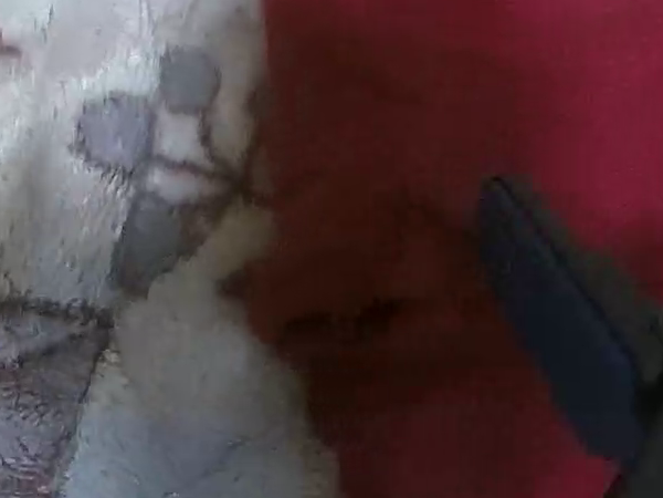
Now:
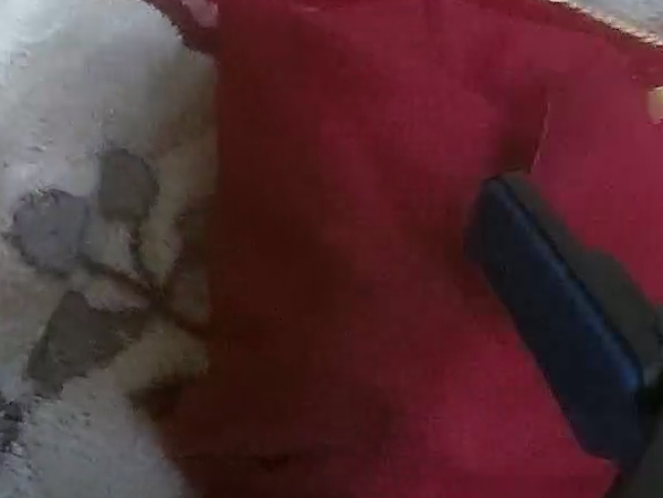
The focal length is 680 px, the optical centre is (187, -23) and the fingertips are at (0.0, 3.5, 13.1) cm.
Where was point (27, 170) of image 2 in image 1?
[86, 83]
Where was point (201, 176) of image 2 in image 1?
[259, 57]
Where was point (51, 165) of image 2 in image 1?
[109, 73]
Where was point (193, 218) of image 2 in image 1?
[259, 97]
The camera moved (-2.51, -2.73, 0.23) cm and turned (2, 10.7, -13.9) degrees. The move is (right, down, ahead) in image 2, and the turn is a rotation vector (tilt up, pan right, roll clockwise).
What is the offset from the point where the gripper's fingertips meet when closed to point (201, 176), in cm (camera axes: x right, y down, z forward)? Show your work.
Same point in image 1: (259, 57)
Lens distortion: small
With the camera's turn undone = (259, 57) rotated by (-2, -10.7, 13.9) degrees = (109, 81)
Disparity in y = 81 − 176 = -95 px
Pixels from centre = 81 − (-23) = 104 px
Depth = (focal length × move down − pixels from centre × move ahead) ÷ disparity = (680 × (-2.73) − 104 × 0.23) ÷ (-95) = (-1856.4 − 23.92) ÷ (-95) = -1880.32 ÷ (-95) = 19.8 cm
Right of the camera ≈ 0.4 cm
Down from the camera ≈ 6.0 cm
From the fingertips = (right, down, depth) − fingertips = (0.4, 6.0, 19.8) − (0.0, 3.5, 13.1) = (0.4, 2.5, 6.7) cm
If I closed now, would that point be between the fingertips? no
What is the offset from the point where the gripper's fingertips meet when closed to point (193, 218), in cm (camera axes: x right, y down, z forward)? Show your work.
Same point in image 1: (259, 97)
Lens distortion: too large to triangulate
Depth by eye ≈ 18.2 cm
Right of the camera ≈ 0.2 cm
Down from the camera ≈ 6.7 cm
From the fingertips = (right, down, depth) − fingertips = (0.2, 6.7, 18.2) − (0.0, 3.5, 13.1) = (0.2, 3.2, 5.1) cm
If I closed now, would that point be between the fingertips? no
